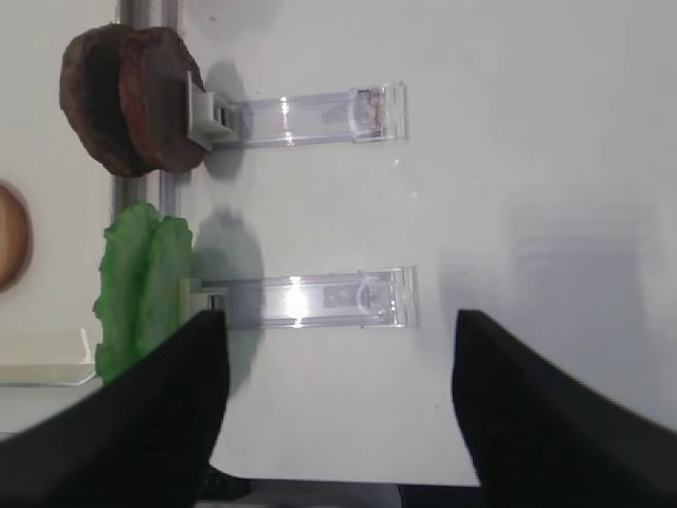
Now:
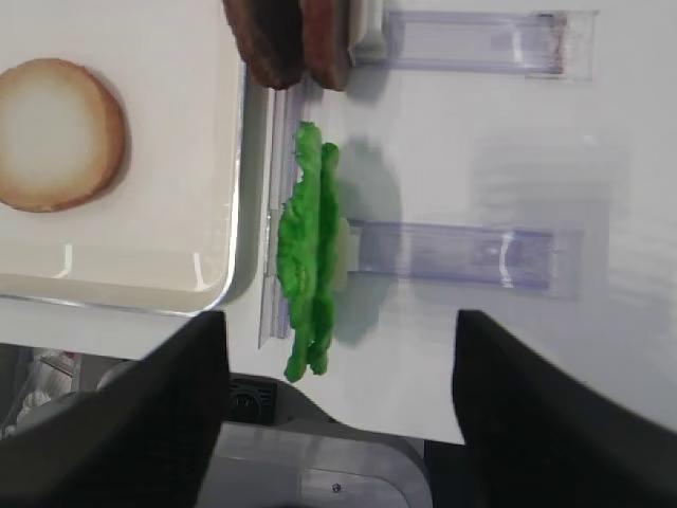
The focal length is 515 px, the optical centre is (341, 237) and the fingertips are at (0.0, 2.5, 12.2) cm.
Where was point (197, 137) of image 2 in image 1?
[85, 225]
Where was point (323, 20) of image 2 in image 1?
[140, 119]
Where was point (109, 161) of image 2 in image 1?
[9, 256]
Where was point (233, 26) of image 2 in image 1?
[76, 132]
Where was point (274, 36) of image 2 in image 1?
[115, 135]
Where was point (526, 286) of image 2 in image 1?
[374, 321]
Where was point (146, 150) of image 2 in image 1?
[43, 245]
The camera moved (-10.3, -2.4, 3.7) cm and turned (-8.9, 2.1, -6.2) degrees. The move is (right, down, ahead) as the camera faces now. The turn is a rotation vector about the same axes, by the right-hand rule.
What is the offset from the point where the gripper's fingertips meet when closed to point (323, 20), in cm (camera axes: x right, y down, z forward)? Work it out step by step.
Same point in image 1: (140, 119)
Lens distortion: small
Corrected for the turn = (140, 119) rotated by (8.9, -2.1, 6.2) degrees = (126, 4)
Disparity in x = 126 - 323 = -197 px
Pixels from centre = 126 - 341 = -215 px
Depth = (focal length * move right - pixels from centre * move ahead) / disparity = (515 * (-10.3) - (-215) * 3.7) / (-197) = (-5304.5 - (-795.5)) / (-197) = -4509 / (-197) = 22.9 cm
Right of the camera = (x - centre x) * depth / focal length = (323 - 341) * 22.9 / 515 = -0.8 cm
Down from the camera = (y - centre y) * depth / focal length = (20 - 237) * 22.9 / 515 = -9.6 cm
From the fingertips = (right, down, depth) - fingertips = (-0.8, -9.6, 22.9) - (0.0, 2.5, 12.2) = (-0.8, -12.1, 10.7) cm
Between the fingers? no
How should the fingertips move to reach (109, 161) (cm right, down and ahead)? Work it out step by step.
Same point in image 1: (9, 256)
Lens distortion: small
Corrected for the turn = (9, 256) rotated by (8.9, -2.1, 6.2) degrees = (-18, 137)
Disparity in x = -18 - 109 = -127 px
Pixels from centre = -18 - 341 = -359 px
Depth = (focal length * move right - pixels from centre * move ahead) / disparity = (515 * (-10.3) - (-359) * 3.7) / (-127) = (-5304.5 - (-1328.3)) / (-127) = -3976.2 / (-127) = 31.3 cm
Right of the camera = (x - centre x) * depth / focal length = (109 - 341) * 31.3 / 515 = -14.1 cm
Down from the camera = (y - centre y) * depth / focal length = (161 - 237) * 31.3 / 515 = -4.6 cm
From the fingertips = (right, down, depth) - fingertips = (-14.1, -4.6, 31.3) - (0.0, 2.5, 12.2) = (-14.1, -7.1, 19.1) cm
Between the fingers? no
